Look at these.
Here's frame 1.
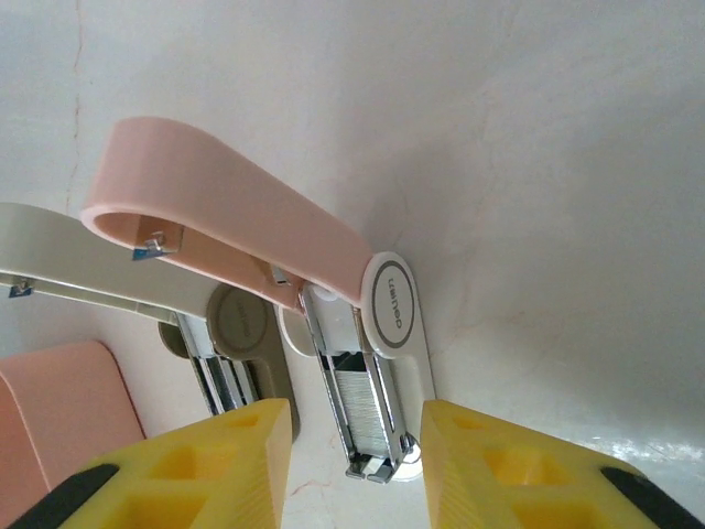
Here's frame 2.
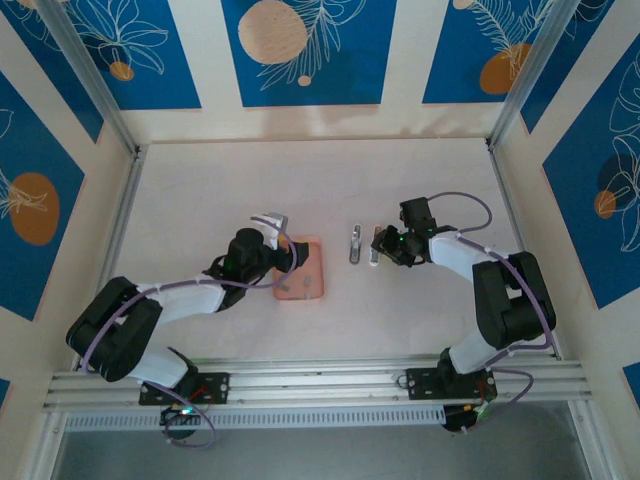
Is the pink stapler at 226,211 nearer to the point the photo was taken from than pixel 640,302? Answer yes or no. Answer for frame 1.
yes
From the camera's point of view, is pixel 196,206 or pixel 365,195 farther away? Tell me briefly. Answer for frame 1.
pixel 365,195
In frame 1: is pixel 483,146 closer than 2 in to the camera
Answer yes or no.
no
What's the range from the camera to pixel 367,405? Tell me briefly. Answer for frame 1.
Looks like 4.3 in.
